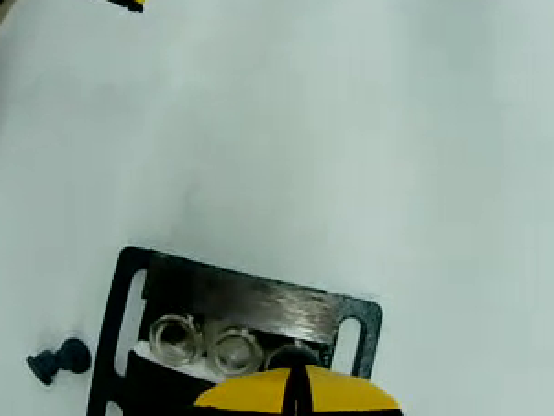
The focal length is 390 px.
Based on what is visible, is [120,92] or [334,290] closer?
[334,290]

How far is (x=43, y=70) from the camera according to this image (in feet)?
0.73

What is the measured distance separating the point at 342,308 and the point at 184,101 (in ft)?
0.48

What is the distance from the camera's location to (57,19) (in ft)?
0.77

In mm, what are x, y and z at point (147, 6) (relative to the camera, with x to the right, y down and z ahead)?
(-92, -140, 236)

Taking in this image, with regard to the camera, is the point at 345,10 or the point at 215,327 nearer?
the point at 215,327

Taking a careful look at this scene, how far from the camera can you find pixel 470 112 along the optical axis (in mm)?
223

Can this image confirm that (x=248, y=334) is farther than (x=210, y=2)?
No

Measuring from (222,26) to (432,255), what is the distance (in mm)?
191

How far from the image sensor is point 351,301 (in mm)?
187

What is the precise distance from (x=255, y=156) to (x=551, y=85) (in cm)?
23.2

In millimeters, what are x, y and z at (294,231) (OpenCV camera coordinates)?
(9, 12, 201)

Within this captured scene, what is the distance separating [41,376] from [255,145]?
0.573 feet

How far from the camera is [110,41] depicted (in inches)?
8.98

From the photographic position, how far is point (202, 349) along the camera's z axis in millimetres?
140

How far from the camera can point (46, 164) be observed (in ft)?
0.67

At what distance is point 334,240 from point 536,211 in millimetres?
136

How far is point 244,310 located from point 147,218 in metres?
0.08

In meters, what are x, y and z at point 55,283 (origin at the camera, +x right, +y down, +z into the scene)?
(-0.123, 0.043, 0.189)

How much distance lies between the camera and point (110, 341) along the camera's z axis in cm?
18.0

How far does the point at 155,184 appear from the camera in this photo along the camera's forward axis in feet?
0.67

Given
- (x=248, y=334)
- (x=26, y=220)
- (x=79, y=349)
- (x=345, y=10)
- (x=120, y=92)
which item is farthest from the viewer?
(x=345, y=10)

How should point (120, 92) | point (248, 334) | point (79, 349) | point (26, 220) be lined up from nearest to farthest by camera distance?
point (248, 334) → point (79, 349) → point (26, 220) → point (120, 92)
